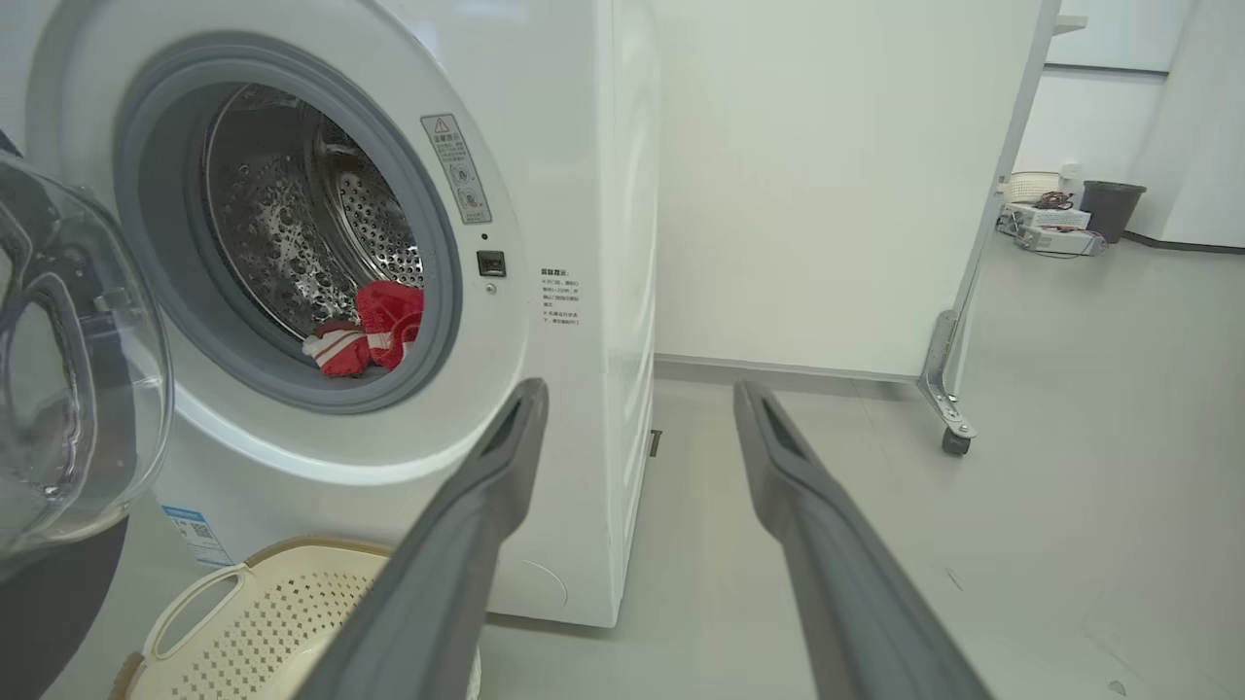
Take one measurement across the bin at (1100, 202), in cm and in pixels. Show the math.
True size ≈ 23.6 cm
Endpoints: (1083, 193), (1130, 217)
Apparent size = √((1130 - 1083)² + (217 - 193)²) = 53 px
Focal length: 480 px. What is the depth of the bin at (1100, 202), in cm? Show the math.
Distance = focal length · true size / apparent size = 480 · 23.6 / 53 = 213.7 cm
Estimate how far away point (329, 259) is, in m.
0.674
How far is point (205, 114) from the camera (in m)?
0.391
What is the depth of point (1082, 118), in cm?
212.2
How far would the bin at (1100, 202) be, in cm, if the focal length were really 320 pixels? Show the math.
Distance = focal length · true size / apparent size = 320 · 23.6 / 53 = 142.5 cm
